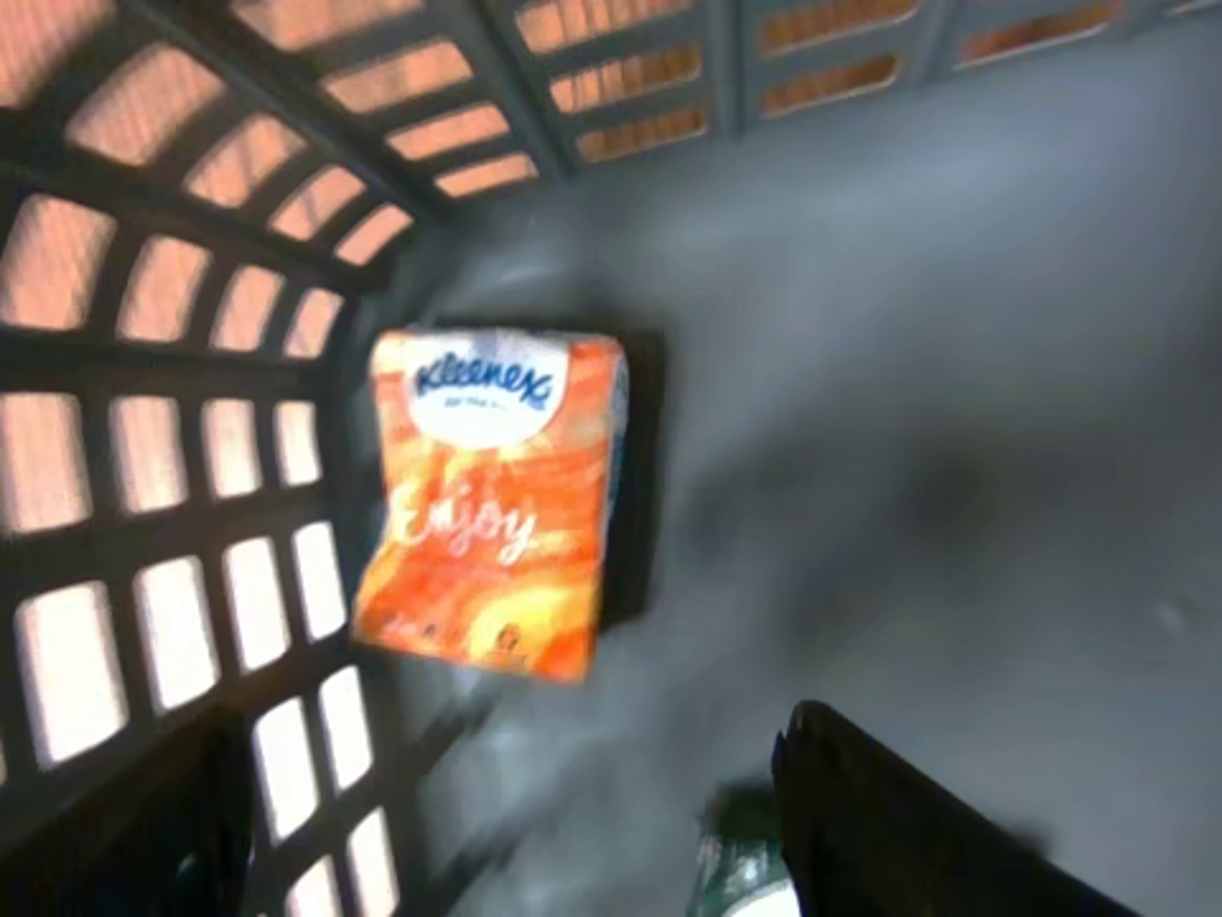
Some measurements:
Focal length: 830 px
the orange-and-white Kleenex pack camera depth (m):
0.170
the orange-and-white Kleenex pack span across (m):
0.047
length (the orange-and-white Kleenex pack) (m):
0.070
